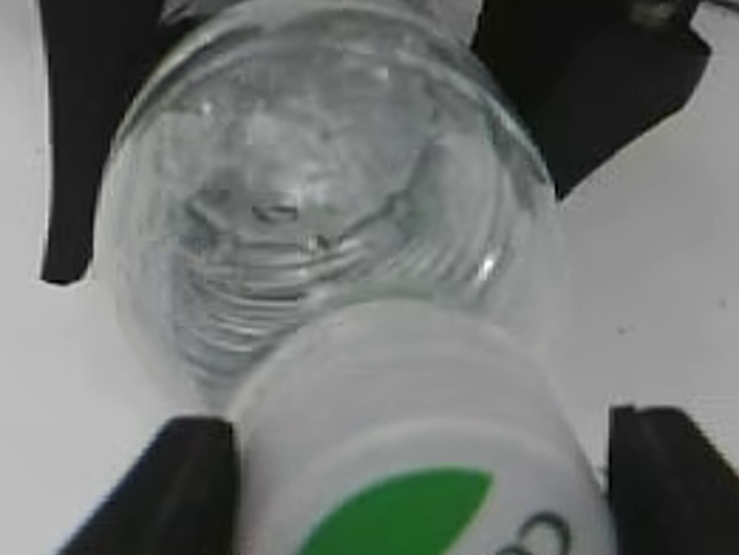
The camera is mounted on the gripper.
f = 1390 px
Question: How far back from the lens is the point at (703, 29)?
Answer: 0.302 meters.

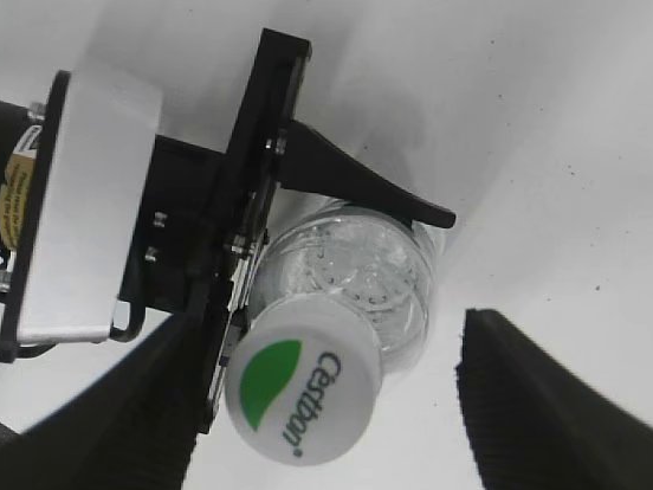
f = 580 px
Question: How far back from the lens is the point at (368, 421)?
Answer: 0.127 meters.

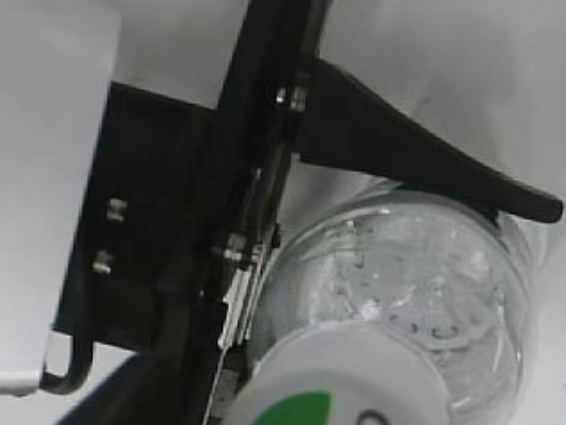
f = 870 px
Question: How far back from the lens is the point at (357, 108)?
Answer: 0.225 meters.

